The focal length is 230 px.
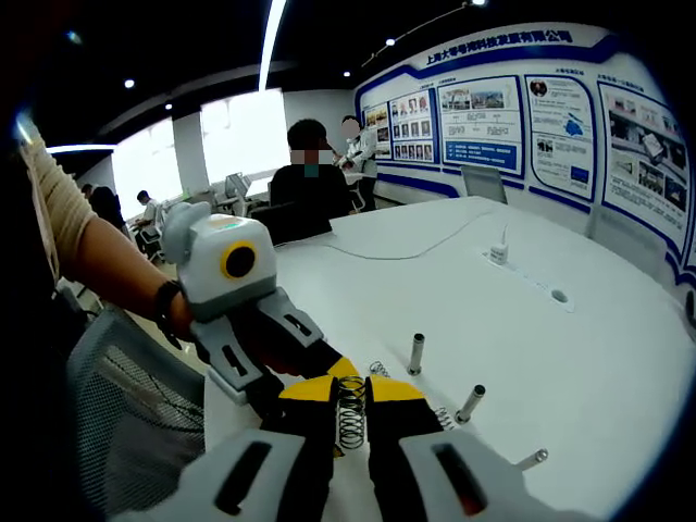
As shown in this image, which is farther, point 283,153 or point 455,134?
point 283,153

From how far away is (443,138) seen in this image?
2393mm

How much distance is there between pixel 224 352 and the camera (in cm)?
12.8

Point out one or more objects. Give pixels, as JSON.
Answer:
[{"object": "spring", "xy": [350, 411]}]

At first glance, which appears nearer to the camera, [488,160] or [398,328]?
[398,328]

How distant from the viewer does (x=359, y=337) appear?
0.304 metres

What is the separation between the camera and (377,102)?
3.341 m

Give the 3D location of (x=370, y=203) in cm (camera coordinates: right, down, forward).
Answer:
(20.1, -72.6, 247.5)

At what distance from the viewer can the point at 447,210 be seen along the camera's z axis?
810 millimetres

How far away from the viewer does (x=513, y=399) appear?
7.00 inches

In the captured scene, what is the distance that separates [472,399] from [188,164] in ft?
16.690

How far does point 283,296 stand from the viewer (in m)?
0.189

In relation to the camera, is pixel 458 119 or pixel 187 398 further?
pixel 458 119

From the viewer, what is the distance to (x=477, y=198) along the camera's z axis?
1.001 metres

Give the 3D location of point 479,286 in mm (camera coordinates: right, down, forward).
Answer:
(232, 32, 375)

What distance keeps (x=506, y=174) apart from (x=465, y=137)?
66.3cm

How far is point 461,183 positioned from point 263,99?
397.5cm

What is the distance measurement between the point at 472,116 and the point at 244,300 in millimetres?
2759
